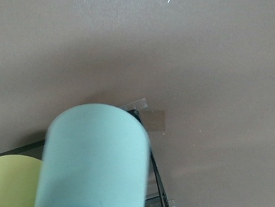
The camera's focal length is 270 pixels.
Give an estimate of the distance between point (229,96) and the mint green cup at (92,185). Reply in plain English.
I get 19.5 cm.
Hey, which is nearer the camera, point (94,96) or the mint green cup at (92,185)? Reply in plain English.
Looks like the mint green cup at (92,185).
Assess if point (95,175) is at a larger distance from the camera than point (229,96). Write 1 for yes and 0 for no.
0
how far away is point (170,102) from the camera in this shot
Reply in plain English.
It's 28.2 cm away.
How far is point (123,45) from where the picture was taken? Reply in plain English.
About 26.3 cm.
